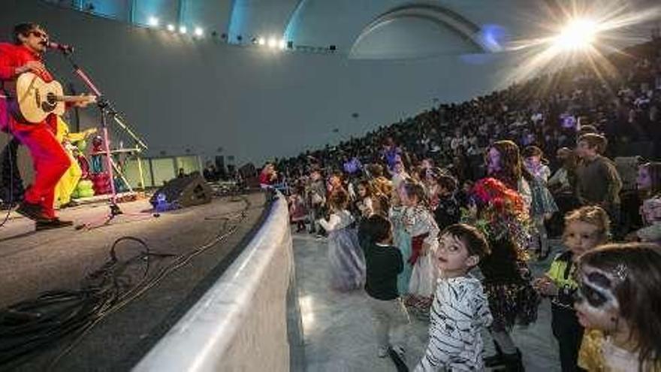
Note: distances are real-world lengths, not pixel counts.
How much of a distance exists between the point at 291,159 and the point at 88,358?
713 inches

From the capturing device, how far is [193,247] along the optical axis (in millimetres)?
3154

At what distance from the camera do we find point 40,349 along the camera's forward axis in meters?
1.63

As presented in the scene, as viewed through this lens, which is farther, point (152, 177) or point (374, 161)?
point (152, 177)

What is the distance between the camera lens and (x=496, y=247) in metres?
3.69

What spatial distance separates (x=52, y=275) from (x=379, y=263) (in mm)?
2109

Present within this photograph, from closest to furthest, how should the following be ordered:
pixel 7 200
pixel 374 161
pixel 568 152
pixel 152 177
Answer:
1. pixel 568 152
2. pixel 7 200
3. pixel 374 161
4. pixel 152 177

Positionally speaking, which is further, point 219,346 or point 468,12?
point 468,12

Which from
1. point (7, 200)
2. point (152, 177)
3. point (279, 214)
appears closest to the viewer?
point (279, 214)

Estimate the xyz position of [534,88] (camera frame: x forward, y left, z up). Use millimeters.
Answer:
(15805, -6280, 3007)

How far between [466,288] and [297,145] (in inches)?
774

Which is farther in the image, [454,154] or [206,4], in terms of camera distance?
[206,4]

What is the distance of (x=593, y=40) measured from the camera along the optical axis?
826 inches

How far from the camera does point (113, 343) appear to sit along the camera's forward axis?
1.57 meters

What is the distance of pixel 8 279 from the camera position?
2.77m

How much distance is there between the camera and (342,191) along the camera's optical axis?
19.7 feet

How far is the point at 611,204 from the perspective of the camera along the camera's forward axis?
16.6 ft

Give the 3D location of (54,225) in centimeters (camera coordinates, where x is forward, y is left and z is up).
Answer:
(475, 255, -37)

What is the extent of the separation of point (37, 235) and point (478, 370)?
3.82 meters

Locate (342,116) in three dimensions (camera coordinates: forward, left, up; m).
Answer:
(23.16, -0.53, 3.15)

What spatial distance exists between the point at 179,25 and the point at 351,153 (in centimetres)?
841

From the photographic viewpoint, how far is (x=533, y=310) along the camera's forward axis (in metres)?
3.75

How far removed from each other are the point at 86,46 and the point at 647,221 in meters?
17.1
